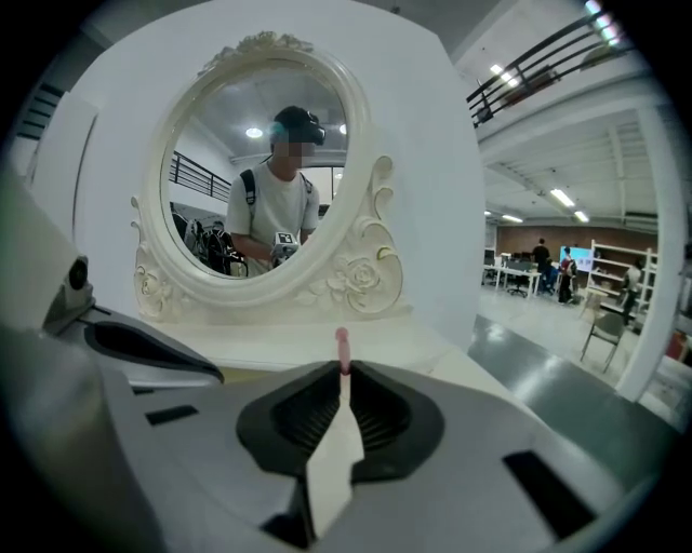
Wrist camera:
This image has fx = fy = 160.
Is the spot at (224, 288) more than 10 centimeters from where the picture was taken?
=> yes
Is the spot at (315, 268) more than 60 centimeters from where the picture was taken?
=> no
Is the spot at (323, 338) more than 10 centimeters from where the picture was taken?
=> yes
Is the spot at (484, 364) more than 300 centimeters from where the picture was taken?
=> no
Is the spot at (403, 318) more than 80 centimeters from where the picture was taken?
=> no
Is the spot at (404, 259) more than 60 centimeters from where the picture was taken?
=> no
